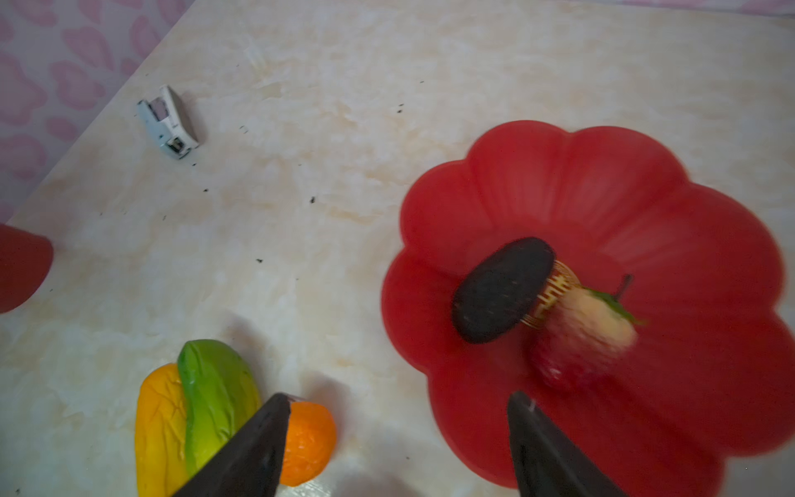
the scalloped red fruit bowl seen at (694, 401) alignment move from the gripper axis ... 18.5 centimeters right, then 6.7 centimeters down
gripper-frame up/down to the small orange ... 10.6 centimeters down
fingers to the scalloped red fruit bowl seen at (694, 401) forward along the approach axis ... 5.0 centimeters
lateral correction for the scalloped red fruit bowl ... right
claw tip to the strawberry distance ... 14.8 centimeters
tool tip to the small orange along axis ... 5.2 centimeters
